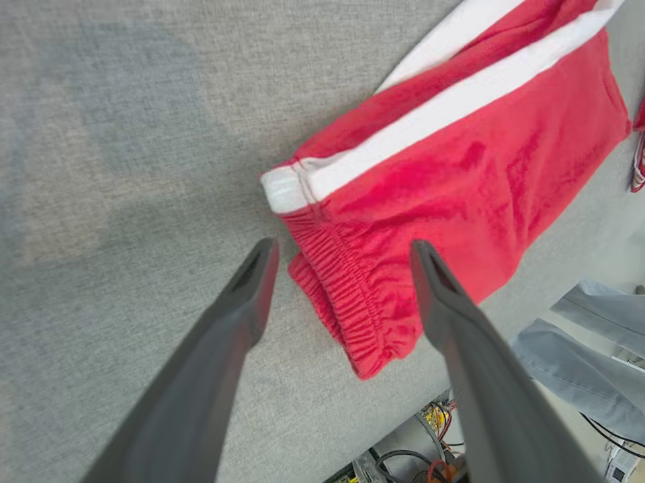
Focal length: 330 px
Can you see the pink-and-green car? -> no
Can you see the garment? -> yes
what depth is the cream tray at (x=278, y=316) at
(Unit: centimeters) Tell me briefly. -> I don't see a cream tray.
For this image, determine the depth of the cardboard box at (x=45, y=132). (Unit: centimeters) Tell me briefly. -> This image doesn't seem to have a cardboard box in it.
